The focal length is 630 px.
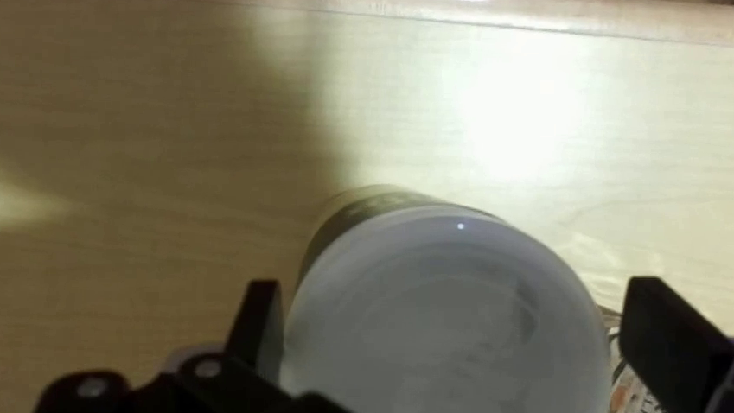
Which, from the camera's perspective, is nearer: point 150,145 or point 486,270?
point 486,270

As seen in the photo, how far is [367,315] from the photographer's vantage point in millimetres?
163

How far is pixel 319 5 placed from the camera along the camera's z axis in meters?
0.370

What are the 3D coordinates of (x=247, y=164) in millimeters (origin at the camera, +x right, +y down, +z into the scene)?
(-71, -25, 373)

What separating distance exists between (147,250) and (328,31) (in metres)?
0.168

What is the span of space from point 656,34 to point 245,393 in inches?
14.11

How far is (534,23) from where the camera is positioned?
0.376 metres

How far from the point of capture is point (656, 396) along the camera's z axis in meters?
0.147

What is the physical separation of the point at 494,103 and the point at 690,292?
0.164 metres

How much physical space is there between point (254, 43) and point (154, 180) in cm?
9.9

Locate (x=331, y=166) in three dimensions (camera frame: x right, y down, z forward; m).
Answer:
(-0.021, -0.023, 0.375)

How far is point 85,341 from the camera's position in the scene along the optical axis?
37.4cm

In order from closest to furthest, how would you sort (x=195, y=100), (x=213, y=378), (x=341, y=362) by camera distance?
(x=213, y=378) → (x=341, y=362) → (x=195, y=100)

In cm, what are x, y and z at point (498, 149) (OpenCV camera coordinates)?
(7.7, -3.3, 37.8)

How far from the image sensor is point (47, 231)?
370mm

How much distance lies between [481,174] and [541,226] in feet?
0.155

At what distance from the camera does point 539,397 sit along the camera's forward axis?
0.166 m

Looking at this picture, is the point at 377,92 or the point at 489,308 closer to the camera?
the point at 489,308

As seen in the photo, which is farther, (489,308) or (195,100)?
(195,100)

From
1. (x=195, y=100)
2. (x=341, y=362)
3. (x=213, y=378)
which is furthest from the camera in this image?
(x=195, y=100)

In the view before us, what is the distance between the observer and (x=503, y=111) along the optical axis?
377 millimetres

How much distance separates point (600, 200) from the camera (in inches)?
15.05

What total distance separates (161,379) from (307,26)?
28.8cm
